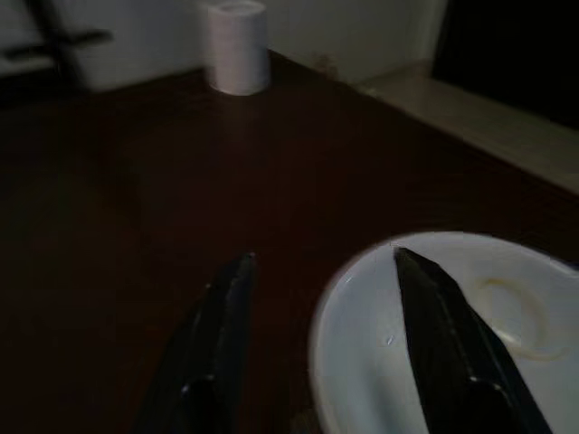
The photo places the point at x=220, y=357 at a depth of 6.8 centimeters.
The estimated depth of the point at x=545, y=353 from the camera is 17.9 centimeters.
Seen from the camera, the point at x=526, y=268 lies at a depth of 17.9 centimeters.
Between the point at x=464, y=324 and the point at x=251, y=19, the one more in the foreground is the point at x=464, y=324.
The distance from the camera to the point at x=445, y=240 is 18.9 centimeters.
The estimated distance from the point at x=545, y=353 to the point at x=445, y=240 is 7.1 centimeters.
